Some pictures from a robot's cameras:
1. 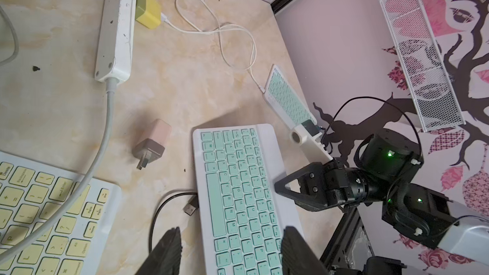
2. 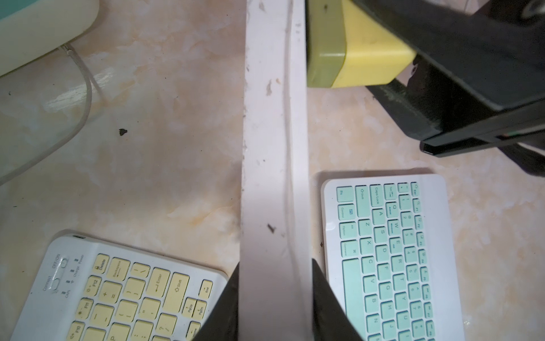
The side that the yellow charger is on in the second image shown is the right.
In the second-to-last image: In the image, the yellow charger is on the left.
